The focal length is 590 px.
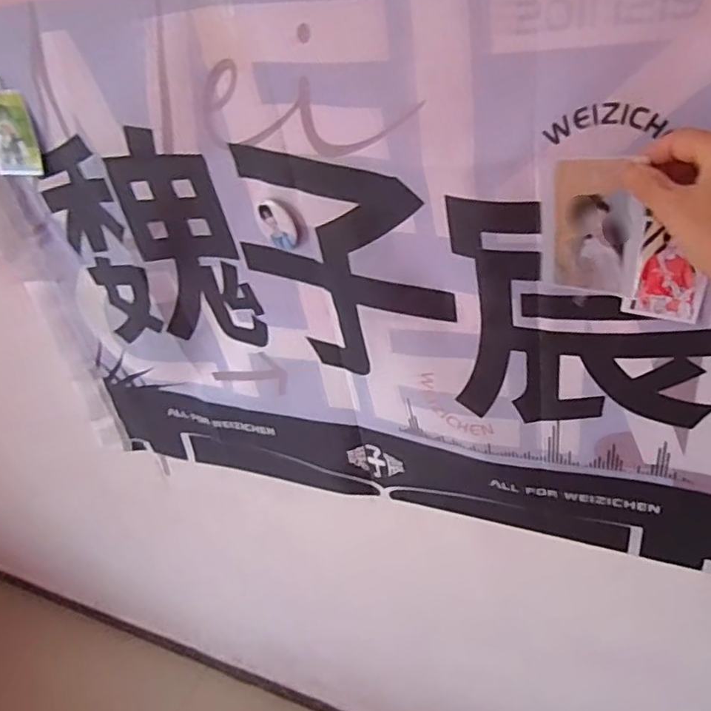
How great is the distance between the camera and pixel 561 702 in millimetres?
1163

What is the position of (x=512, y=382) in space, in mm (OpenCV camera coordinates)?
(173, 31, 622)

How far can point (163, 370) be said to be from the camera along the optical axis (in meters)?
0.920

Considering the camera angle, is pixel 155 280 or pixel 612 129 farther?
pixel 155 280

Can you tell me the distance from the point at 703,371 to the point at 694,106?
9.19 inches

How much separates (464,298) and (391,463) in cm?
29.8

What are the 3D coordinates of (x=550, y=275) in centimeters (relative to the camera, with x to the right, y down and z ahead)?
(15.9, -6.4, 46.1)

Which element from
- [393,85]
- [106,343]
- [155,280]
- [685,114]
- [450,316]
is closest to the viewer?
[685,114]

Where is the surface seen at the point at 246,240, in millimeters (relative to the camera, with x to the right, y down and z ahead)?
(-118, -129, 704)

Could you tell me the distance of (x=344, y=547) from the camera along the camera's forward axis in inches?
45.18

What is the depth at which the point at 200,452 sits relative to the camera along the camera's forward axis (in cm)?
100.3

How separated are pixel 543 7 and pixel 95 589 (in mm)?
1868

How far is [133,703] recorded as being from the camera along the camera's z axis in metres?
1.728

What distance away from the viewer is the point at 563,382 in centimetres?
58.8

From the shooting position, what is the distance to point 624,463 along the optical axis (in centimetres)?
60.4

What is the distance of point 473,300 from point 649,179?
0.242 meters

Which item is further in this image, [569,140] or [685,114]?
[569,140]

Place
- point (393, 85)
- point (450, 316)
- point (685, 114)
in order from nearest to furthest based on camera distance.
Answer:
point (685, 114) < point (393, 85) < point (450, 316)

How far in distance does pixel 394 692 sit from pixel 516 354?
3.343 ft

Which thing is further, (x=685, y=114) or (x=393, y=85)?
(x=393, y=85)

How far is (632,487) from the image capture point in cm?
62.3

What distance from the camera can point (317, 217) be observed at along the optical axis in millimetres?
627

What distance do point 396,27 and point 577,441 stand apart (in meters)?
0.435
